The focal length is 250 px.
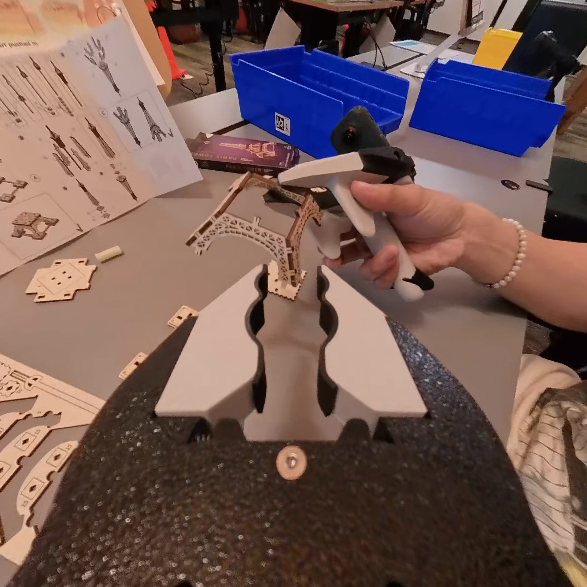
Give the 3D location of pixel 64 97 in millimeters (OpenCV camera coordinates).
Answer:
(-257, -220, 276)

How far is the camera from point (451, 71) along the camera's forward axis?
656mm

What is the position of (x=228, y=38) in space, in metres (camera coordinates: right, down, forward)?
(-0.996, -3.882, 3.756)

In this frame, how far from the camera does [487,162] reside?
530 mm

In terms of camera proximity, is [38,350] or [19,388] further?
[38,350]

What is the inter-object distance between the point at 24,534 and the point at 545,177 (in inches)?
34.34

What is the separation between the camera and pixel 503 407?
0.226 m

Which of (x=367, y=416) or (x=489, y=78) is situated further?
(x=489, y=78)

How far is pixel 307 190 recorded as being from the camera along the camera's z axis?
167mm

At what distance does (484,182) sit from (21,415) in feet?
2.337

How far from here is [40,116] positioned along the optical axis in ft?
0.874

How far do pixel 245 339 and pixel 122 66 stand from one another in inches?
14.60

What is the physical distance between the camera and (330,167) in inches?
6.33

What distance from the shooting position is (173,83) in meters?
2.589

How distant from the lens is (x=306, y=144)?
18.32 inches

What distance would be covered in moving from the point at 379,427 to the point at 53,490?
23.7 centimetres

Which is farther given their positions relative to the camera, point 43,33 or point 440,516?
point 43,33

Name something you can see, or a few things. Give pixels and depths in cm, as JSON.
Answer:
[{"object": "instruction sheet", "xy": [79, 133], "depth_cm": 28.9}, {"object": "grey table", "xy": [143, 286], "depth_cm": 27.3}, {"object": "purple box", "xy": [247, 155], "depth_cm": 42.1}, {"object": "wooden arch assembly", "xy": [254, 228], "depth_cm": 13.5}, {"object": "small pale cylinder", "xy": [108, 254], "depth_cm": 28.5}]
